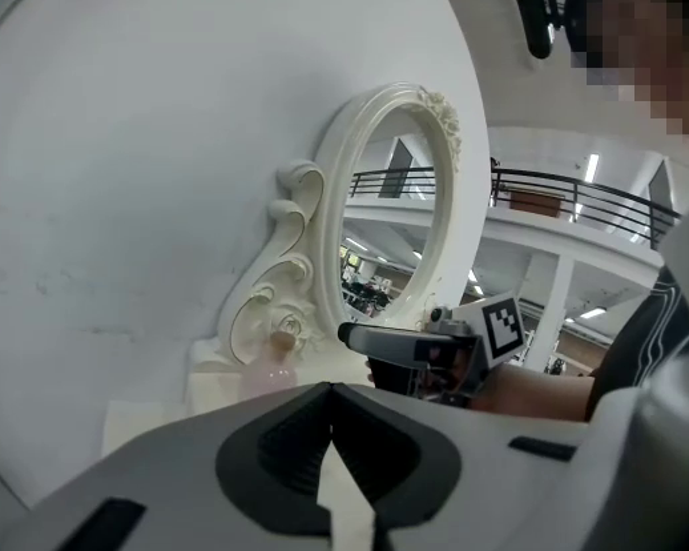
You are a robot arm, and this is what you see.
How far does the camera sit from pixel x=495, y=312? Round it.

around 0.18 metres

Let me check the distance from the bottle @ x=272, y=373 to pixel x=225, y=111. Round it. Don't guess: give "can't see it" if it isn't shown.

around 0.36 metres

Need depth of pixel x=160, y=242 from the camera. Round it.

around 0.19 metres

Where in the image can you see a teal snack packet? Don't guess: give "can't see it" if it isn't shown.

can't see it

